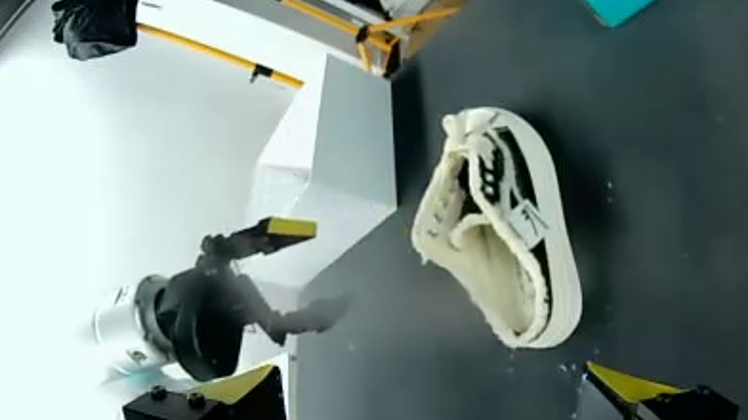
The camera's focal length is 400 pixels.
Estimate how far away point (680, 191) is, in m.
0.27
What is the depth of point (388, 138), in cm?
65.7
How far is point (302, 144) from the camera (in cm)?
83.4
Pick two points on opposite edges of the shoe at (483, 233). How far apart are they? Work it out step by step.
Real size ≈ 13.6 cm
Opposite edges: (416, 249), (563, 216)
Size in pixels = √((563 − 416)² + (249 − 216)²) = 151 px
